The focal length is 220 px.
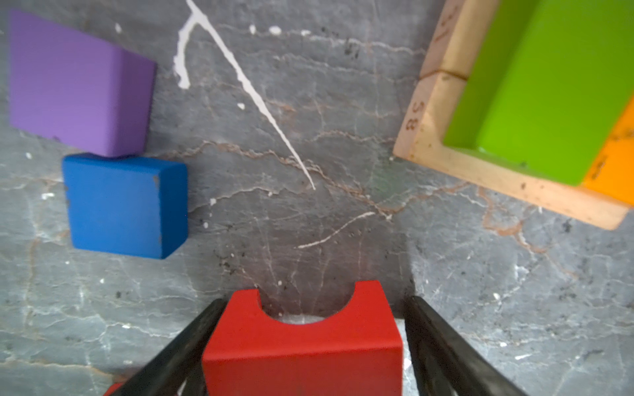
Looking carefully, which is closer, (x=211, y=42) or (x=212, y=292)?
(x=211, y=42)

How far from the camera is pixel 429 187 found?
8.4 cm

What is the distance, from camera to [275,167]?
0.082 metres

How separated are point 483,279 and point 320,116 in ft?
0.303

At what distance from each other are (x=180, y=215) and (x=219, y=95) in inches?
1.68

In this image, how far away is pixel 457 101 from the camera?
62 mm

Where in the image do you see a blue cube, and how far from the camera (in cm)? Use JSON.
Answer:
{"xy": [123, 206], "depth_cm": 6.9}

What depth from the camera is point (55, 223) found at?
3.43 inches

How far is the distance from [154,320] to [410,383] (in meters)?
0.121

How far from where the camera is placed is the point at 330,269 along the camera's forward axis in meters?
0.092

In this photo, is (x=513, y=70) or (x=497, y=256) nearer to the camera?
(x=513, y=70)

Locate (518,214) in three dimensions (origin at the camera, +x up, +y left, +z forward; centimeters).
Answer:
(-1.0, -7.9, 8.7)

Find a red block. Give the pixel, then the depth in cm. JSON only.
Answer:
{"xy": [302, 346], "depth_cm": 6.6}

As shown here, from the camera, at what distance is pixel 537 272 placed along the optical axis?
0.093 m

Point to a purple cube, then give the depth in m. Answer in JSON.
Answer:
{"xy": [75, 85], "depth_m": 0.061}

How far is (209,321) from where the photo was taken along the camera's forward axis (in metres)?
0.081

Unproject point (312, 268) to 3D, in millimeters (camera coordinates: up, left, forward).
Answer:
(-31, 2, 92)

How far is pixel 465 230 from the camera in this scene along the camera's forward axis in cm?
8.8

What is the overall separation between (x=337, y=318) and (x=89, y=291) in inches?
4.15
